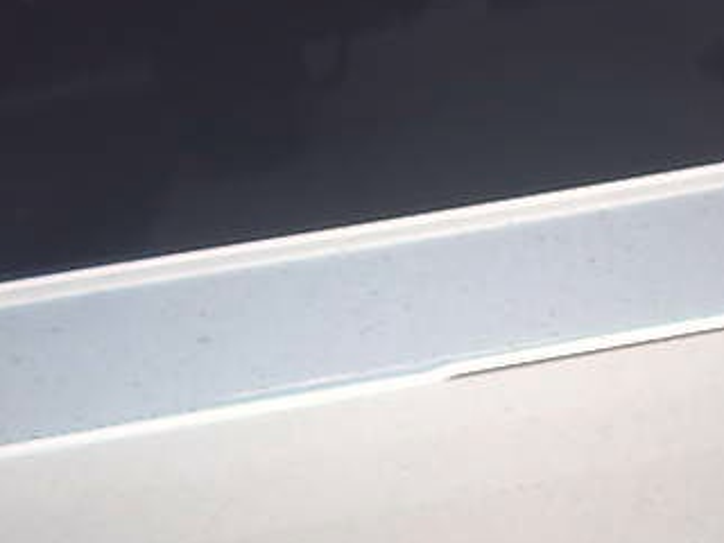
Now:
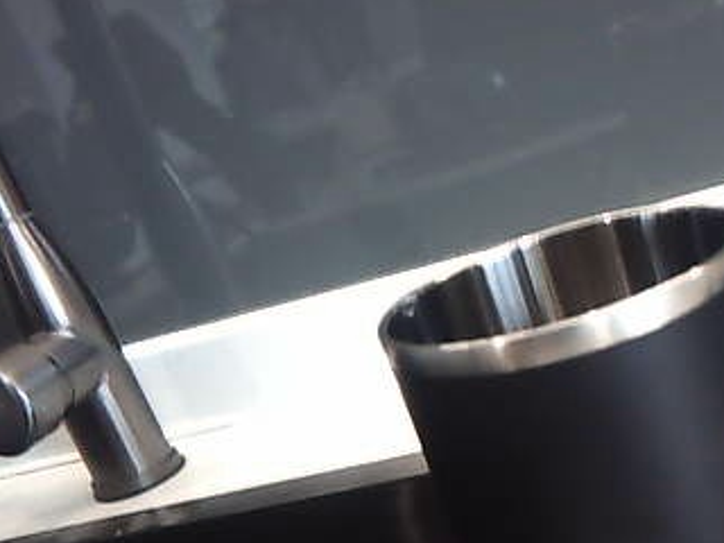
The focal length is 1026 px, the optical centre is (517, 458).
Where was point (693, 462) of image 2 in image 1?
out of view
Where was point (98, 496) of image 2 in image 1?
out of view
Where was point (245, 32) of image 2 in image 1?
out of view
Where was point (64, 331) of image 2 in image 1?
out of view
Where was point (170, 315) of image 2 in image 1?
out of view
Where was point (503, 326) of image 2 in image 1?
out of view
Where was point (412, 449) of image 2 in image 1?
out of view
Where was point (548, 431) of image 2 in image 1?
out of view
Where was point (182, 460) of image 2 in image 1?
out of view
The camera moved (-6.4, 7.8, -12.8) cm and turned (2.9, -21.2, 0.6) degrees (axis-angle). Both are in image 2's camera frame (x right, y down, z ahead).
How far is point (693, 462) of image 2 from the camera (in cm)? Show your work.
Same point in image 1: out of view, so can't triangulate
Depth ≈ 20.5 cm
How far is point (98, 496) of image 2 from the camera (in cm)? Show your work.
Same point in image 1: out of view, so can't triangulate
Depth ≈ 53.1 cm
